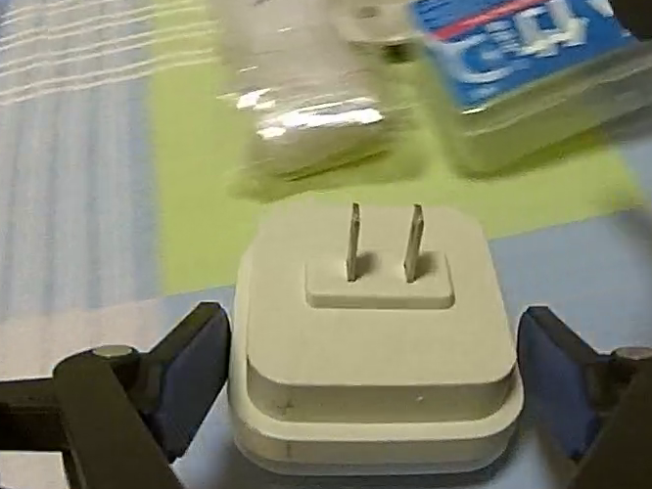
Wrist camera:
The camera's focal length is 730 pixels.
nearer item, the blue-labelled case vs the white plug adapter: the white plug adapter
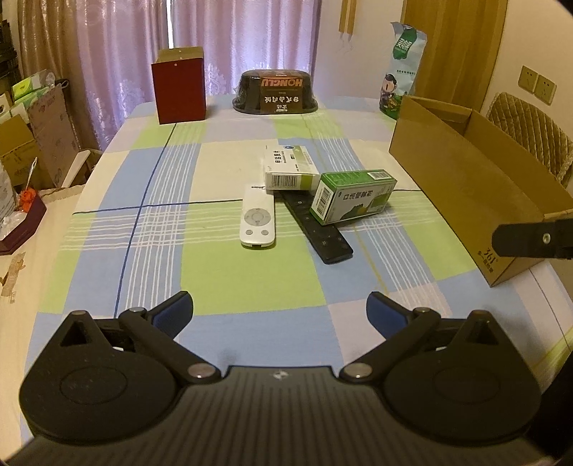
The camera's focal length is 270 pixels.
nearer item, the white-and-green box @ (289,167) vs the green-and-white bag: the white-and-green box
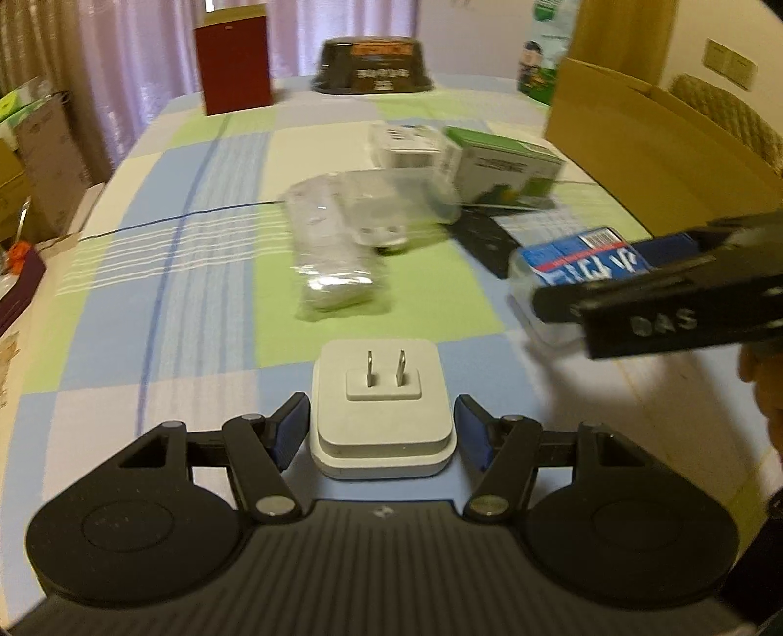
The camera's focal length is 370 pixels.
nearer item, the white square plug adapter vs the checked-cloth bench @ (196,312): the white square plug adapter
